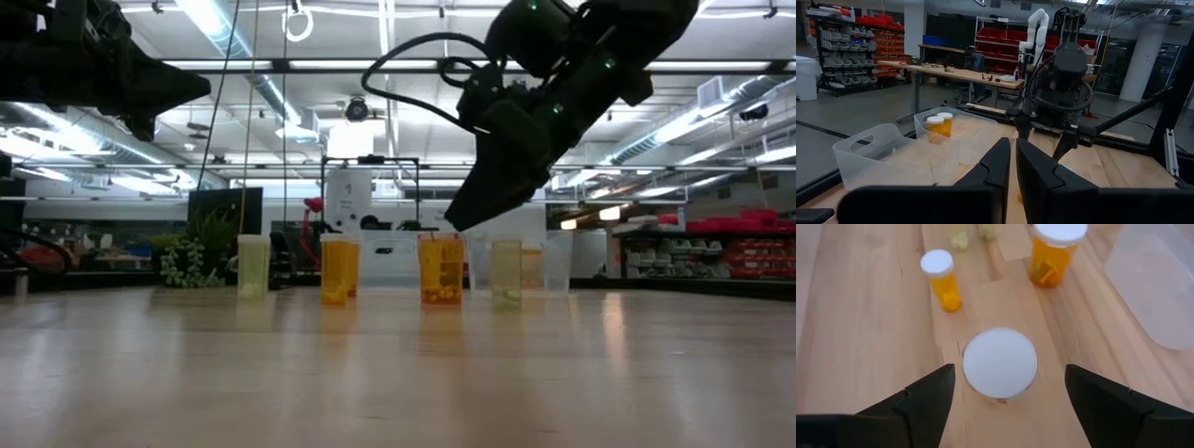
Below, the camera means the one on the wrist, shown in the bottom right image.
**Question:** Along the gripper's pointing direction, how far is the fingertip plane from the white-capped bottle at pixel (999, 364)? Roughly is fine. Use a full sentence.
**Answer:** The white-capped bottle at pixel (999, 364) lies ahead of the gripper tips, along the gripper axis, by 1 cm.

